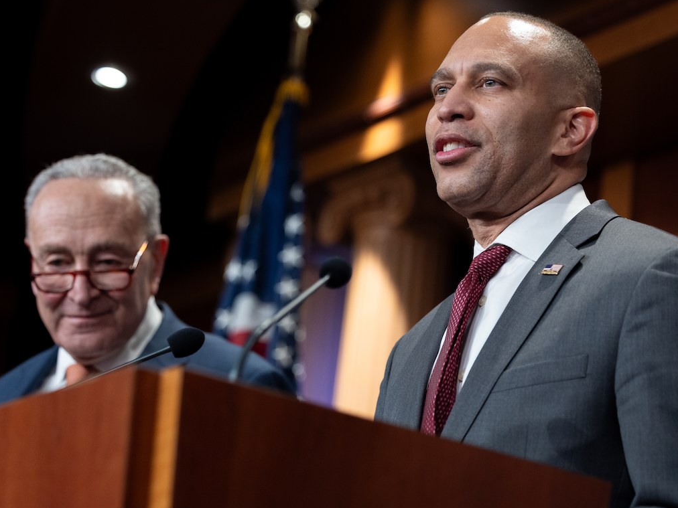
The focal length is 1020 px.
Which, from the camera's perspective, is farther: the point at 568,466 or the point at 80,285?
the point at 80,285

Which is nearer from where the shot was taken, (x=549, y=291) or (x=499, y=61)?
(x=549, y=291)

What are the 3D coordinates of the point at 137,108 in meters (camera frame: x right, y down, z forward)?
(-1.29, -0.94, 6.49)

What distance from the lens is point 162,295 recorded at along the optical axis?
33.2ft

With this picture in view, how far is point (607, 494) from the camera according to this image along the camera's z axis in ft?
4.06

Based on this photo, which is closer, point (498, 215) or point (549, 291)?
point (549, 291)

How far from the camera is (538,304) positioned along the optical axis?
5.45 feet

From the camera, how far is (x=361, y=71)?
6.02m

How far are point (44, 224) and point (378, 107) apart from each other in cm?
310

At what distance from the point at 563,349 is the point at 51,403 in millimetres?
831

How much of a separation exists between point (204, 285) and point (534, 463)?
8.73 m

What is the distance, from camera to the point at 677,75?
4706mm

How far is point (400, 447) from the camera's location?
3.53 feet

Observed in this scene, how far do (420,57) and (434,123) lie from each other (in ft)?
12.1

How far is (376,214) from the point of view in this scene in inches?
232

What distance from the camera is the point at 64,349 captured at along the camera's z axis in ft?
9.41

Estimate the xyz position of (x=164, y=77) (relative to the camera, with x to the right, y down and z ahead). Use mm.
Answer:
(-1069, -1084, 6211)

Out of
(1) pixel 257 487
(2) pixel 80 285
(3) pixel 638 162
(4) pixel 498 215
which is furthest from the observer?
(3) pixel 638 162

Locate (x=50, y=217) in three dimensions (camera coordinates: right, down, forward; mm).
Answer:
(-814, -102, 2850)

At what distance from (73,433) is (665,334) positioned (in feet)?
2.85

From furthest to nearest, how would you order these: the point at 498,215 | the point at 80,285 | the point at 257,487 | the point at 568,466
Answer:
the point at 80,285, the point at 498,215, the point at 568,466, the point at 257,487

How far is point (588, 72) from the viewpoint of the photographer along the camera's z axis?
2.13m

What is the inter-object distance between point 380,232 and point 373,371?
824 mm
